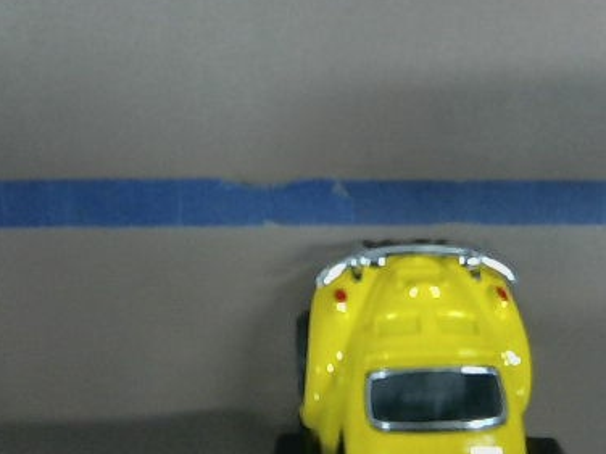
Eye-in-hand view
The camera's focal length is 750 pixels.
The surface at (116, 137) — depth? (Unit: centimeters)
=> around 15.6 cm
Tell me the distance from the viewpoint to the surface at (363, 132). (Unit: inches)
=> around 6.2 in
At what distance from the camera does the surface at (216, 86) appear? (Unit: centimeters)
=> around 15.4 cm
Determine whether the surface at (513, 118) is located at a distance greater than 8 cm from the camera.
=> yes
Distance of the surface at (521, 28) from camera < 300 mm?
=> yes
